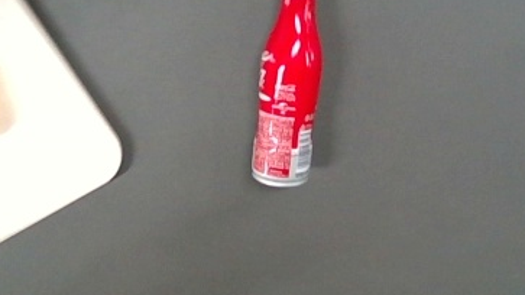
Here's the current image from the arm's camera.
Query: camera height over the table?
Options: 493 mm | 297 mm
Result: 493 mm
